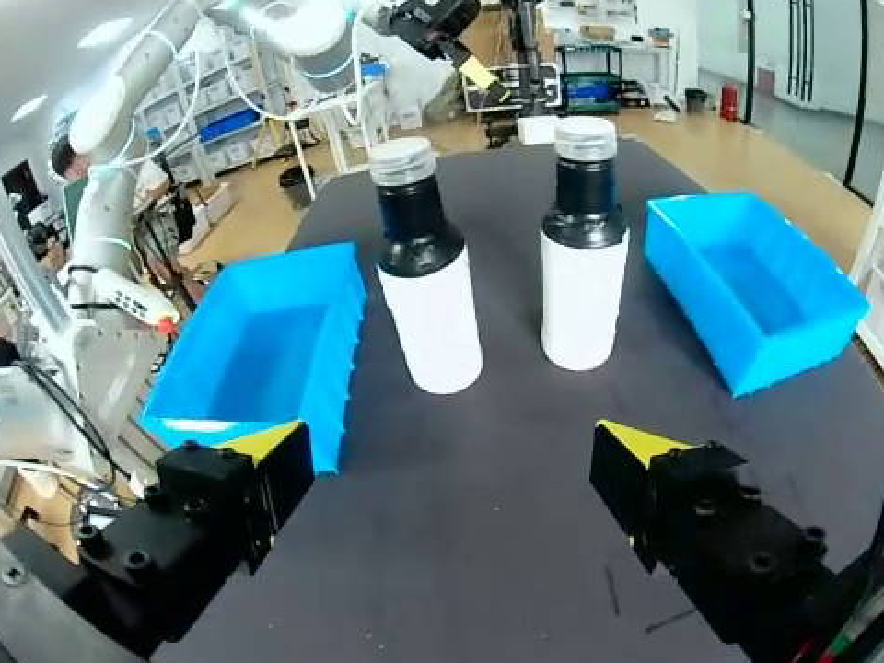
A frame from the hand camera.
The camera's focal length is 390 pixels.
1. Drag the bottle at [586, 234] horizontally toward the nearest side edge of the frame. Which of its sides is at the back, left or right?
left
2. Suppose two grippers wait at opposite side edges of the image. Which one, left or right, has the longer reach to the bottle at [586, 234]?
left
3. Is the cap at [586, 139] lost if only the right half of the frame is kept?
no
